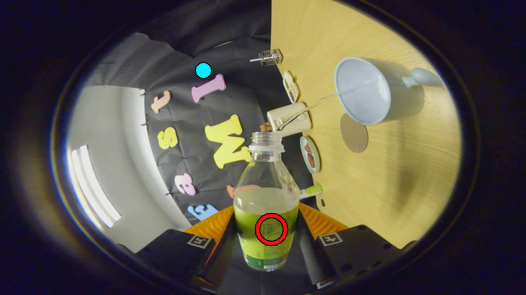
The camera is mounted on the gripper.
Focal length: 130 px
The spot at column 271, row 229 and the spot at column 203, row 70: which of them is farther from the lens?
The spot at column 203, row 70
